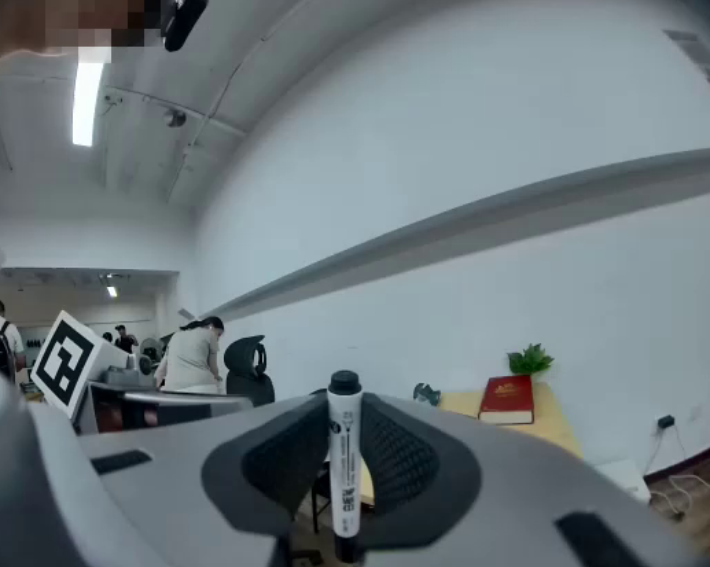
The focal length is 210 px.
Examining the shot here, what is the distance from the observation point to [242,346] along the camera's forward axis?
74.4cm

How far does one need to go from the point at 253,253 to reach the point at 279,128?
1029mm

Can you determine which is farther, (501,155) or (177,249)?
(177,249)

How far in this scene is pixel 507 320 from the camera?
0.745 m

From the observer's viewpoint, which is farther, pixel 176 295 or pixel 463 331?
pixel 176 295

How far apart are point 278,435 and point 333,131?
139.7cm

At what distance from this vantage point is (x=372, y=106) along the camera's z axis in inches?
36.58

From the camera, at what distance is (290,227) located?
4.057ft

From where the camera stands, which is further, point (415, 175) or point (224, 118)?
point (224, 118)

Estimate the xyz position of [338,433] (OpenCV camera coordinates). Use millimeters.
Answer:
(-8, 80, 95)

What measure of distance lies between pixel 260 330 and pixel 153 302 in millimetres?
5065

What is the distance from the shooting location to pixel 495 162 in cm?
64.0

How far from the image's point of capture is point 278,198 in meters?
1.324

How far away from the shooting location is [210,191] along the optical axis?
7.033 ft

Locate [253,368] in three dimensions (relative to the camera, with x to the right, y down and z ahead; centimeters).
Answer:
(-36.9, 31.0, 67.0)

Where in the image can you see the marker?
(342, 493)

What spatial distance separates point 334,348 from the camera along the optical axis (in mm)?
1223

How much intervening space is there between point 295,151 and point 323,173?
0.377m
